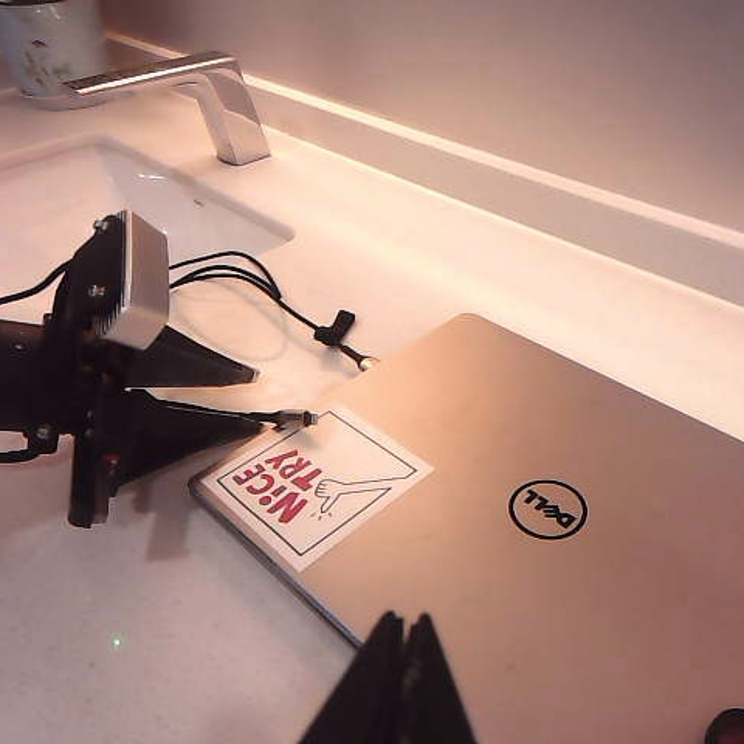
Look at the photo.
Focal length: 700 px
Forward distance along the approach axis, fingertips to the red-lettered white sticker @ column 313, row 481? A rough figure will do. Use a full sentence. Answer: The forward distance from the fingertips along the approach axis to the red-lettered white sticker @ column 313, row 481 is 9 in.
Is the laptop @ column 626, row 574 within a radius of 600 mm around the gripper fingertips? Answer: yes
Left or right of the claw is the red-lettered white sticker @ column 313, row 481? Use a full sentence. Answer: Relative to the end effector, the red-lettered white sticker @ column 313, row 481 falls on the left.
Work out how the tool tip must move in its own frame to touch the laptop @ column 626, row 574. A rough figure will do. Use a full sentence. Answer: The gripper should go 3 in to the right, 7 in down and 7 in forward.
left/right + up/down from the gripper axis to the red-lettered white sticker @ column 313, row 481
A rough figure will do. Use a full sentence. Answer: It's 3 in to the left and 7 in down in the gripper's frame.
